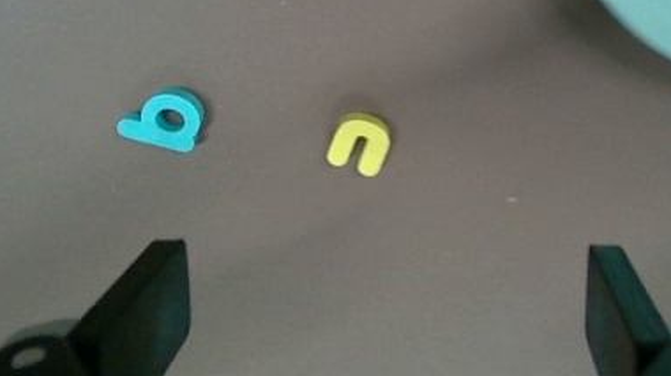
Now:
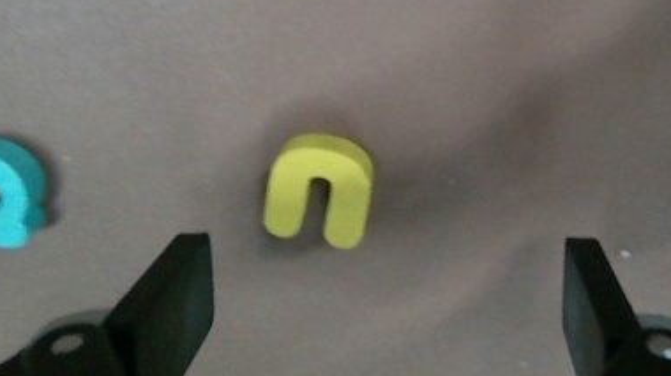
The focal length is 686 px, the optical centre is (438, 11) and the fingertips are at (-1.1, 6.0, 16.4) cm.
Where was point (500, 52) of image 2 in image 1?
[467, 83]
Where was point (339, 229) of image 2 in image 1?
[367, 165]
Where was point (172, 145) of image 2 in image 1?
[282, 107]
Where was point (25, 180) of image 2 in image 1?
[200, 116]
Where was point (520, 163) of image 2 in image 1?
[467, 140]
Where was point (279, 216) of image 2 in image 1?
[336, 154]
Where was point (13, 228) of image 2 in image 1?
[186, 141]
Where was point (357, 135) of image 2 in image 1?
[385, 116]
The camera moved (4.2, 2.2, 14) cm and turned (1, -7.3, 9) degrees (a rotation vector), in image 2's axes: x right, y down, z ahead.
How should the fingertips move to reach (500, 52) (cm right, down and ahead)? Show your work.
Match in image 1: (467, 83)
Lens distortion: small
With the camera's turn undone = (467, 83) rotated by (-1, 7.3, -9) degrees = (567, 84)
Disparity in x = 567 - 500 = 67 px
Pixels from centre = 567 - 438 = 129 px
Depth = (focal length × move right - pixels from centre × move ahead) / disparity = (686 × 4.2 - 129 × 14) / 67 = (2881.2 - 1806) / 67 = 1075.2 / 67 = 16.0 cm
Right of the camera = (x - centre x) × depth / focal length = (500 - 438) × 16.0 / 686 = 1.4 cm
Down from the camera = (y - centre y) × depth / focal length = (52 - 11) × 16.0 / 686 = 1.0 cm
From the fingertips = (right, down, depth) - fingertips = (1.4, 1.0, 16.0) - (-1.1, 6.0, 16.4) = (2.5, -5.0, -0.4) cm
Between the fingers? no
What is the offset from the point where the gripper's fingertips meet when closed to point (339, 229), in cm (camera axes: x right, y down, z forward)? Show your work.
Match in image 1: (367, 165)
Lens distortion: small
With the camera's turn undone = (367, 165) rotated by (-1, 7.3, -9) degrees = (480, 180)
Disparity in x = 480 - 339 = 141 px
Pixels from centre = 480 - 438 = 42 px
Depth = (focal length × move right - pixels from centre × move ahead) / disparity = (686 × 4.2 - 42 × 14) / 141 = (2881.2 - 588) / 141 = 2293.2 / 141 = 16.3 cm
Right of the camera = (x - centre x) × depth / focal length = (339 - 438) × 16.3 / 686 = -2.4 cm
Down from the camera = (y - centre y) × depth / focal length = (229 - 11) × 16.3 / 686 = 5.2 cm
From the fingertips = (right, down, depth) - fingertips = (-2.4, 5.2, 16.3) - (-1.1, 6.0, 16.4) = (-1.3, -0.8, -0.1) cm
Between the fingers? yes
